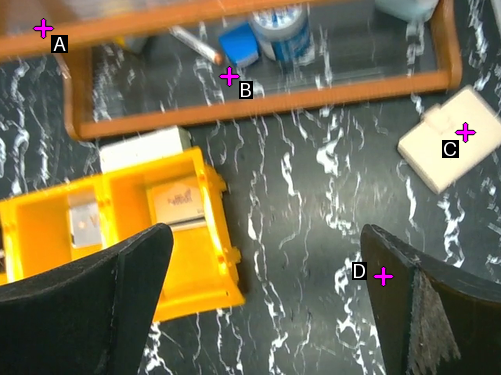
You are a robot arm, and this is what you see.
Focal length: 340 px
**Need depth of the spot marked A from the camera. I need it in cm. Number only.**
34.2

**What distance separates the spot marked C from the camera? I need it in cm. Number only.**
36.8

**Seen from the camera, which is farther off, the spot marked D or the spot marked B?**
spot marked B

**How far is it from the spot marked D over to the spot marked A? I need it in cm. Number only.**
38.0

